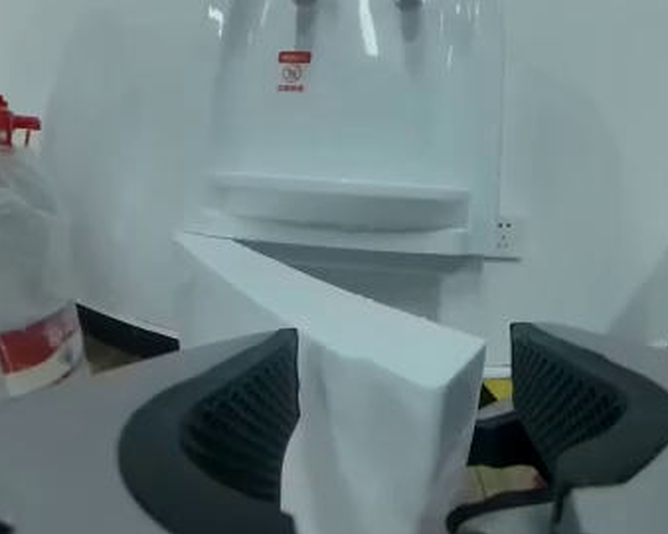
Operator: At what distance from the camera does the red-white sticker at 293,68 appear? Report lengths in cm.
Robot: 25.3cm.
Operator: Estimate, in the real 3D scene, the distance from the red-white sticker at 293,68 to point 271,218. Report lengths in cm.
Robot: 15.0cm.
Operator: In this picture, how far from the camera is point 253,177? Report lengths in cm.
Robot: 22.9cm.
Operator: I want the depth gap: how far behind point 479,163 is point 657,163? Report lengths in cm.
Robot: 15.2cm.
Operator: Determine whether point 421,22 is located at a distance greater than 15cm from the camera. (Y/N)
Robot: Y.
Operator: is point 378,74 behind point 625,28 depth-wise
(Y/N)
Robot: N.
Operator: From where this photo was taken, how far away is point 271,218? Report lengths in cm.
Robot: 25.6cm.
